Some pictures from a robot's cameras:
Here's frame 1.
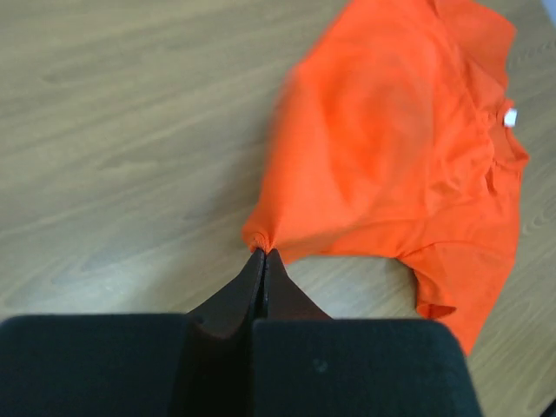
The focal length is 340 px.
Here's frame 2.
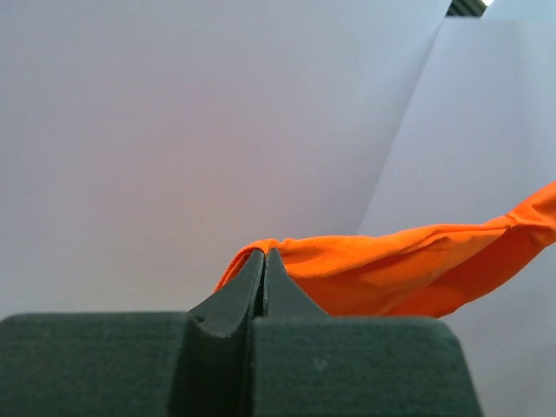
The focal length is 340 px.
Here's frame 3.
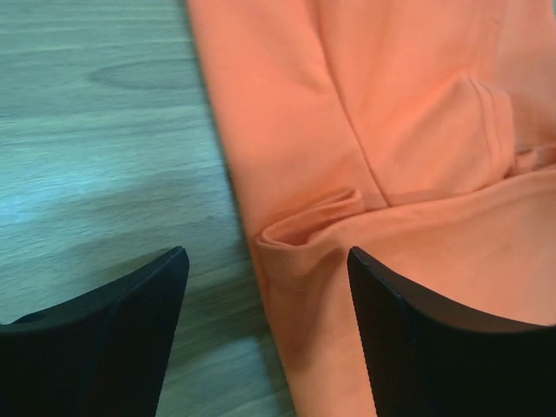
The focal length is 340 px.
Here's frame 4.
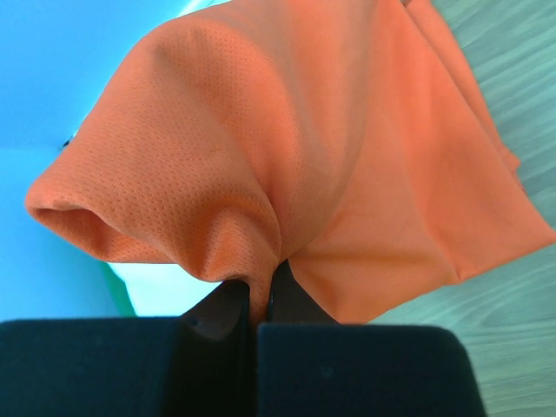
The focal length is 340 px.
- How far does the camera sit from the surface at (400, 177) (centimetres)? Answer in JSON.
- {"answer_cm": 20}
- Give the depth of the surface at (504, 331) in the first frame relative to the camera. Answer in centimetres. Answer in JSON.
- {"answer_cm": 41}
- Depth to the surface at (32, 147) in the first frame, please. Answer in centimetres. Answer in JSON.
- {"answer_cm": 29}
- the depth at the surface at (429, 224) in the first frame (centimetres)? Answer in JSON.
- {"answer_cm": 39}
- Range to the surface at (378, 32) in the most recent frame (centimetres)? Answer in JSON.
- {"answer_cm": 20}
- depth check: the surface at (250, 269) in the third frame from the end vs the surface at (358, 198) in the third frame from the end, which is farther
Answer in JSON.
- {"answer": "surface at (358, 198) in the third frame from the end"}
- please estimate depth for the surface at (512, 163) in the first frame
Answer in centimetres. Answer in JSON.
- {"answer_cm": 45}
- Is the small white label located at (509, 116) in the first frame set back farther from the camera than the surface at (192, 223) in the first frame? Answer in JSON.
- {"answer": true}
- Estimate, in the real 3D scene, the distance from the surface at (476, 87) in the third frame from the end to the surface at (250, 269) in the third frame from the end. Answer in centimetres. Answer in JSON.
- {"answer_cm": 94}
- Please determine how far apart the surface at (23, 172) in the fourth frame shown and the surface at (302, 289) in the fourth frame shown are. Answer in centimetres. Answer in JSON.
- {"answer_cm": 42}
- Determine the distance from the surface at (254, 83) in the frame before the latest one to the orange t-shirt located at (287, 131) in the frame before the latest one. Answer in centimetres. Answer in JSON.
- {"answer_cm": 3}
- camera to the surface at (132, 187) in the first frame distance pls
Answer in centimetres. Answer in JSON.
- {"answer_cm": 31}
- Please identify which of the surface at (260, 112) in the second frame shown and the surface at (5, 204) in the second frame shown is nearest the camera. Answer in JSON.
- {"answer": "surface at (5, 204) in the second frame shown"}
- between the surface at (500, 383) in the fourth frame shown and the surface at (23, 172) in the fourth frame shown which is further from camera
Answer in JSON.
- {"answer": "surface at (23, 172) in the fourth frame shown"}
